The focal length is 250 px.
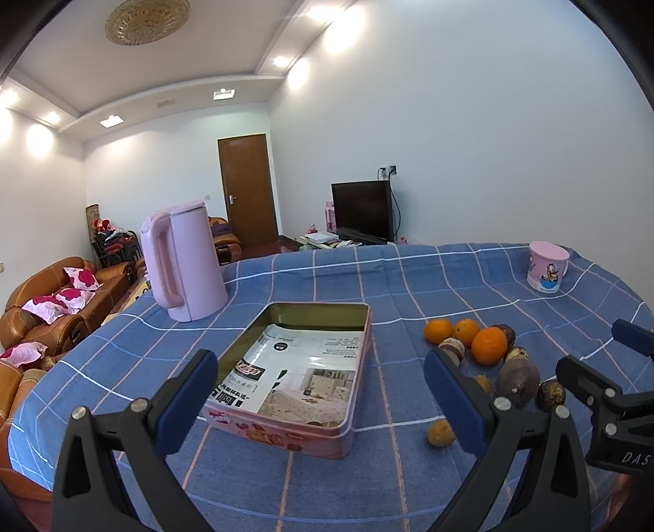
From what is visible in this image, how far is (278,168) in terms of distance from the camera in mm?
3951

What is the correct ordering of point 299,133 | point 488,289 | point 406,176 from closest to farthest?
point 488,289 < point 406,176 < point 299,133

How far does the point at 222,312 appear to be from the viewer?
17.91 inches

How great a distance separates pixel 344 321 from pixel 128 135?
15.997 ft

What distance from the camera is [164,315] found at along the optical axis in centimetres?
44.5

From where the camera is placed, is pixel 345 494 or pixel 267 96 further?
pixel 267 96

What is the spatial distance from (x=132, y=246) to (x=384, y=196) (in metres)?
3.70

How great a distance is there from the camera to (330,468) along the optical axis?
0.16 m

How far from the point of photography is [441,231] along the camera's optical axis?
1452 mm

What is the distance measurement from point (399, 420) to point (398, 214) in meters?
1.77

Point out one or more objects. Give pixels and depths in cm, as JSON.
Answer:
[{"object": "open pink rectangular metal tin", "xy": [352, 393], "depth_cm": 18.9}, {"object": "printed paper sheet", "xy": [303, 368], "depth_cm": 28.9}]

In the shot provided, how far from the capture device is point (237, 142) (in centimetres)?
378.5

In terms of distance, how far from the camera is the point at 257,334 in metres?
0.33

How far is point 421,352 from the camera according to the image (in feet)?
0.94

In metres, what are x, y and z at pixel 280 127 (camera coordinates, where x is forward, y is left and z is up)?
(3.463, 0.640, 2.461)

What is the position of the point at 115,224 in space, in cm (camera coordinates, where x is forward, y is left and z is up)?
(313.5, 348.8, 95.2)

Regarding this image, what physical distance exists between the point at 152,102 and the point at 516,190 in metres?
4.44

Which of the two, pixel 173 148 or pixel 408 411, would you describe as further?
pixel 173 148
